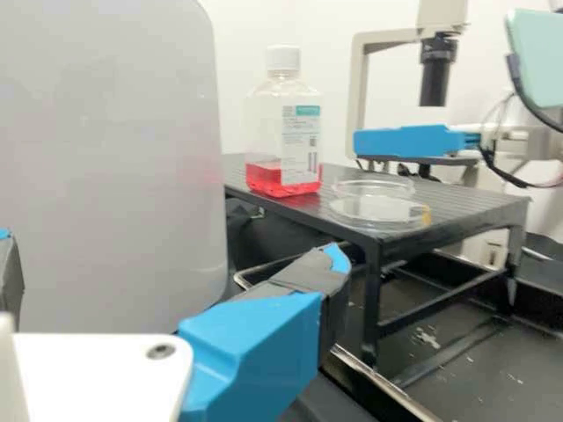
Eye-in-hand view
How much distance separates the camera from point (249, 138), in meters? It's 0.474 meters away.
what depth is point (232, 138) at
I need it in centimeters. That's 127.5 centimeters.
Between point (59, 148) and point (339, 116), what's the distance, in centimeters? I get 98.4 centimeters.
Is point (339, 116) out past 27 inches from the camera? Yes.
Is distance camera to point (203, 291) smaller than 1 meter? Yes.
